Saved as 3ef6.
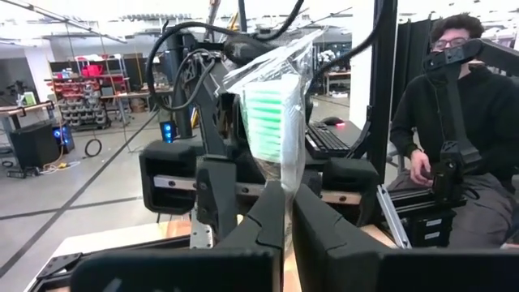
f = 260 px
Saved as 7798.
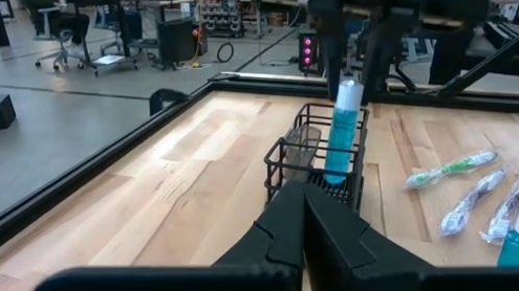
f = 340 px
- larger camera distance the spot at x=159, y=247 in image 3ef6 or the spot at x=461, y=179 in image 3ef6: spot at x=461, y=179 in image 3ef6
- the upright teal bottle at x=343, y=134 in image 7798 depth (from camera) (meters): 0.313
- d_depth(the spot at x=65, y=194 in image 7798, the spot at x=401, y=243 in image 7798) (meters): 0.067
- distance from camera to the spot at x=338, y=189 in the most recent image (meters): 0.351
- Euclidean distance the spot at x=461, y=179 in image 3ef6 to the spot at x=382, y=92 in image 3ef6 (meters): 0.363
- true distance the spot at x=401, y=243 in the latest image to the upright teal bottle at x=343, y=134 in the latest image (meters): 0.147
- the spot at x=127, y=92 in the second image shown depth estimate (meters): 3.222
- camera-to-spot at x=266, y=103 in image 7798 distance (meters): 0.739
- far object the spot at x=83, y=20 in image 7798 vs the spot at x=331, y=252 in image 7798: spot at x=83, y=20 in image 7798
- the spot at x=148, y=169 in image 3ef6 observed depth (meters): 0.221
